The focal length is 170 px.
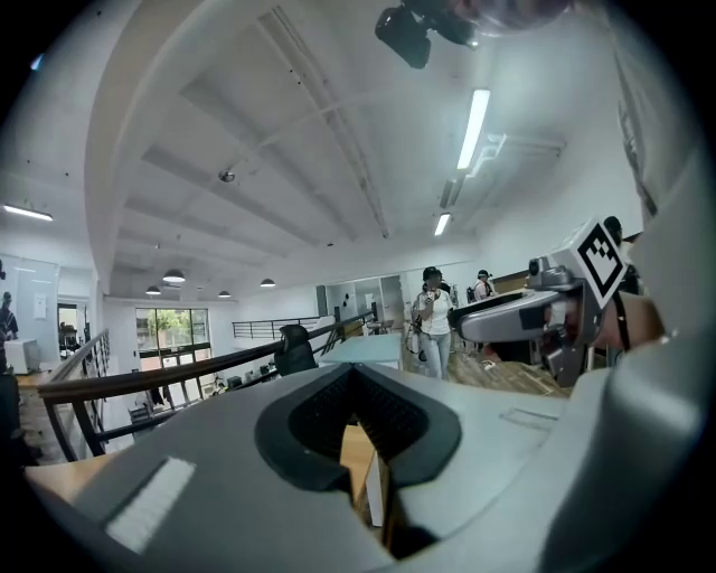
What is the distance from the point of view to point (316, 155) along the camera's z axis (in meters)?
2.306

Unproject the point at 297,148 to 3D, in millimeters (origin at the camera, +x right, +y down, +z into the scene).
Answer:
(-921, -2124, 2103)

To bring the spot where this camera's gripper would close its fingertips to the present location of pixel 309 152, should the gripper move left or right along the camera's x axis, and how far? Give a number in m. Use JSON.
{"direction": "left", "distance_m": 0.764}

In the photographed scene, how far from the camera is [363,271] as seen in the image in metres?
6.101

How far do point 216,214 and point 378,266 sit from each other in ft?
16.737

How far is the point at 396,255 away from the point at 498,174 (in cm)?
388.8

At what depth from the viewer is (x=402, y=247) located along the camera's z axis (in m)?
5.725

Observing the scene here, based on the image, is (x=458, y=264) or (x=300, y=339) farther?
(x=458, y=264)

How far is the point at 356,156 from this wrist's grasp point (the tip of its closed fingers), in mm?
2788

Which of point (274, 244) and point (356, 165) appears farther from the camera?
point (274, 244)

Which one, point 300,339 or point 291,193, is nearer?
point 300,339

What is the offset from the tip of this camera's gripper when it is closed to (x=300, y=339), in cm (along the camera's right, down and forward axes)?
(-45.8, 37.8, 116.6)

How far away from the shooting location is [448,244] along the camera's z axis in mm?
5235

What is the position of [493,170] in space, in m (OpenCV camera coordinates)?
(2.515, -2.116, 2.231)

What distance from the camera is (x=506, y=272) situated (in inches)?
143.34

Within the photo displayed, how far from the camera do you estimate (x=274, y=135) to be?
174.4 cm

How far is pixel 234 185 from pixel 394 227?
4394mm

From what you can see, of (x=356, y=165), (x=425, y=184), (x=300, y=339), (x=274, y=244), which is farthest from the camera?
(x=274, y=244)

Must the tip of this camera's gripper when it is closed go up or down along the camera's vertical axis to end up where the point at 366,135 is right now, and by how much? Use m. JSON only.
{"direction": "up", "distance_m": 2.153}

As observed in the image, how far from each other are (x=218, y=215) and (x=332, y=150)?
124.15 inches

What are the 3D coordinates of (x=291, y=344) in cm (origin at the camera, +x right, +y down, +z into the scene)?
(-46.9, 42.0, 113.3)

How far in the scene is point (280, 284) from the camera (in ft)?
21.658

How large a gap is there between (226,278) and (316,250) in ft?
14.603

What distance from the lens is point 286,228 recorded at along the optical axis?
452.3 centimetres

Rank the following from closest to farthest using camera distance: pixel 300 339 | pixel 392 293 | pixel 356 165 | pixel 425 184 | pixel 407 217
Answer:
pixel 300 339, pixel 356 165, pixel 425 184, pixel 407 217, pixel 392 293

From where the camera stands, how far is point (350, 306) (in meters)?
6.725

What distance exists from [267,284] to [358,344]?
4608mm
